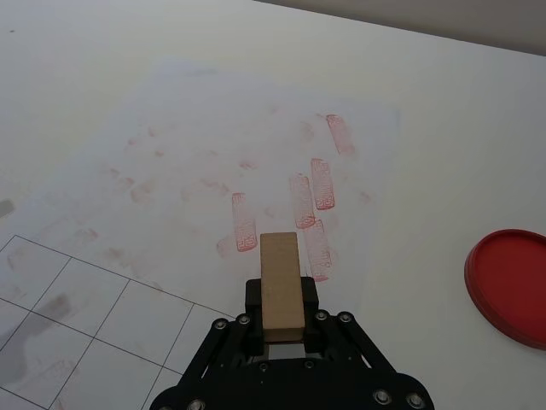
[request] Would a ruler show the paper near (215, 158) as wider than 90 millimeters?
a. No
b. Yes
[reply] b. Yes
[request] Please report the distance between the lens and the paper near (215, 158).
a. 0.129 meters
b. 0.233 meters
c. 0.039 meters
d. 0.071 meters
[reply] b. 0.233 meters
